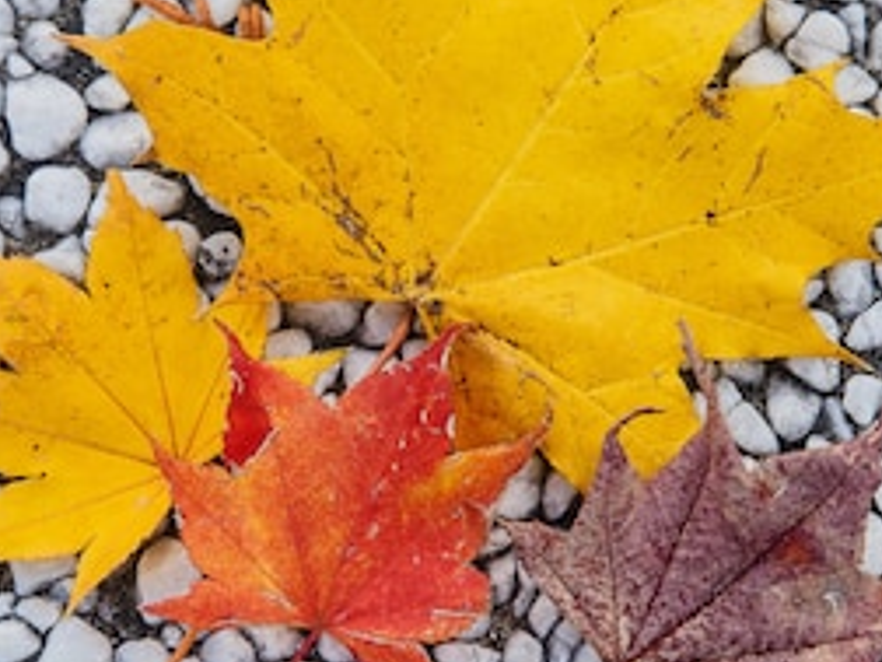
<question>Could you estimate how far the maple leaf at (526, 117) is from the camera in centimetres? Round it. Format: JSON</question>
<answer>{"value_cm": 58}</answer>
<question>Could you estimate how far the brown maple leaf at (733, 590) is from the camera in centimetres? Round it. Format: JSON</question>
<answer>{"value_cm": 58}</answer>
<question>Could you estimate how far the surface at (131, 376) is from the camera in centimetres? Round it. Format: JSON</question>
<answer>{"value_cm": 59}</answer>
<question>Could you estimate how far the surface at (43, 162) is from the camera in centimetres? Round it. Format: JSON</question>
<answer>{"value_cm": 62}</answer>
